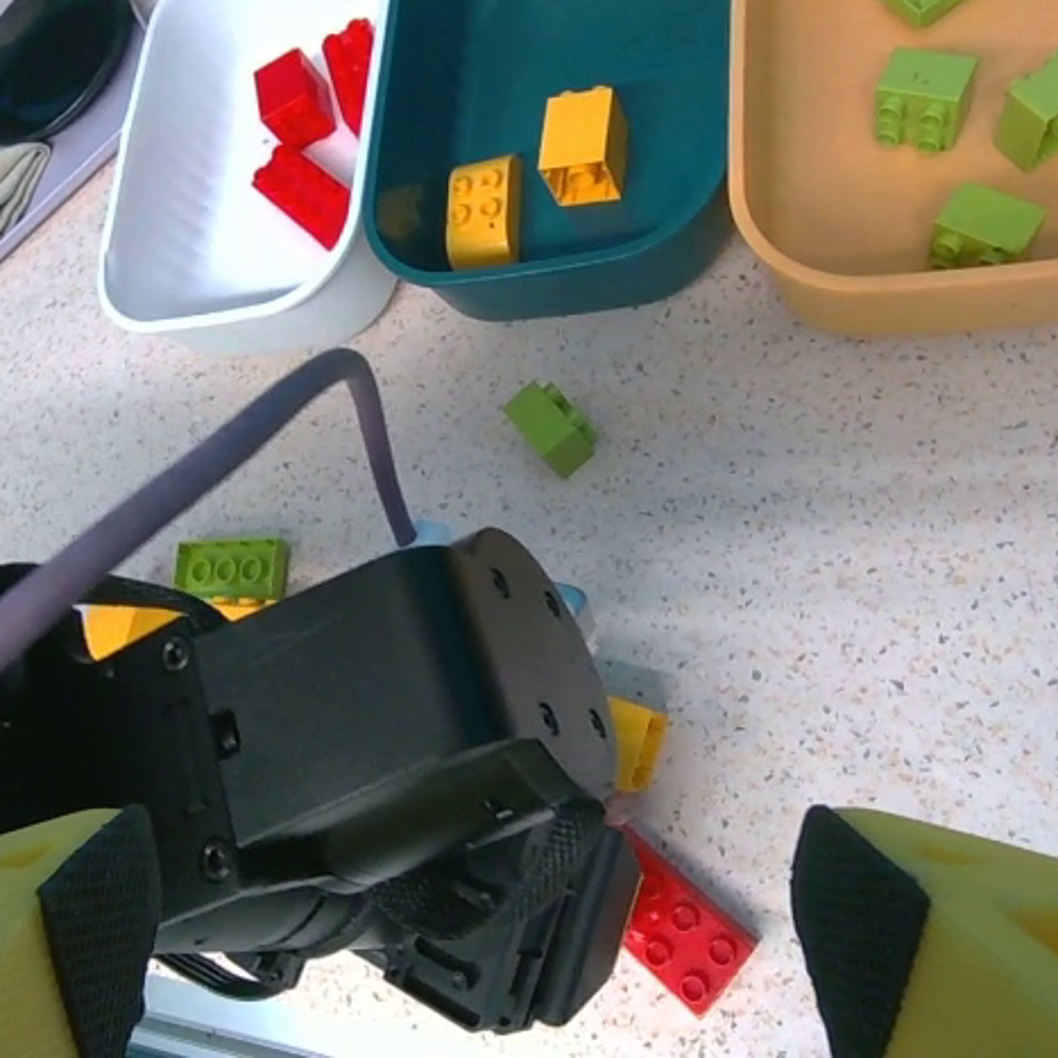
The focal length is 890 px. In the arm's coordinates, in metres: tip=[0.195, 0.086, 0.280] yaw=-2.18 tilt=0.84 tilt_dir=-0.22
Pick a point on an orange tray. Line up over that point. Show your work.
Orange tray: at (832, 207)
Going straight down, the gripper lands at: (762, 812)
Error right in the image ≈ 0.056 m
Error up in the image ≈ 0.244 m
Image right, in the arm's axes = (cos(yaw), sin(yaw)) = (cos(-2.18), sin(-2.18)) = (-0.572, -0.820)
Image up, in the arm's axes = (-sin(yaw), cos(yaw)) = (0.820, -0.572)
Move = error right × image right + error up × image up = 0.056 × (-0.572, -0.820) + 0.244 × (0.820, -0.572) = (0.168, -0.185) m
New position = tip + move = (0.195, 0.086) + (0.168, -0.185) = (0.363, -0.099) m
Length of the move = √(0.168² + (-0.185)²) = 0.250 m
Lined up before moving (within 0.02 m)? 0.250 ≥ 0.02, so no
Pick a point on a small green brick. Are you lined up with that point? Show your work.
Small green brick: at (544, 417)
Going straight down, the gripper lands at: (762, 812)
Error right in the image ≈ -0.068 m
Error up in the image ≈ 0.161 m
Image right, in the arm's axes = (cos(yaw), sin(yaw)) = (cos(-2.18), sin(-2.18)) = (-0.572, -0.820)
Image up, in the arm's axes = (-sin(yaw), cos(yaw)) = (0.820, -0.572)
Move = error right × image right + error up × image up = -0.068 × (-0.572, -0.820) + 0.161 × (0.820, -0.572) = (0.171, -0.036) m
New position = tip + move = (0.195, 0.086) + (0.171, -0.036) = (0.366, 0.050) m
Length of the move = √(0.171² + (-0.036)²) = 0.175 m
Lined up (within 0.02 m)? 0.175 ≥ 0.02, so no
